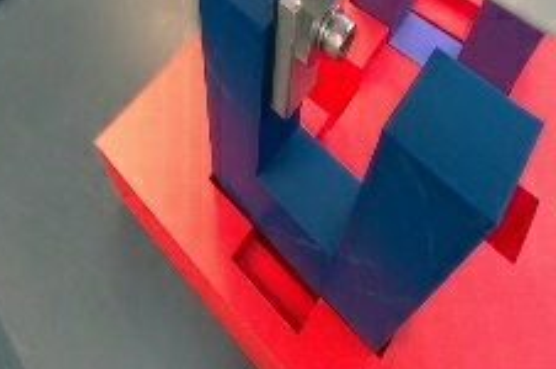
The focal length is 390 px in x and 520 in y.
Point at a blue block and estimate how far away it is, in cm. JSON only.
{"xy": [446, 168], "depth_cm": 9.4}
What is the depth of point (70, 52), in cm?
32.6
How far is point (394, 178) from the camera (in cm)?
10.5
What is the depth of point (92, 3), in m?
0.351
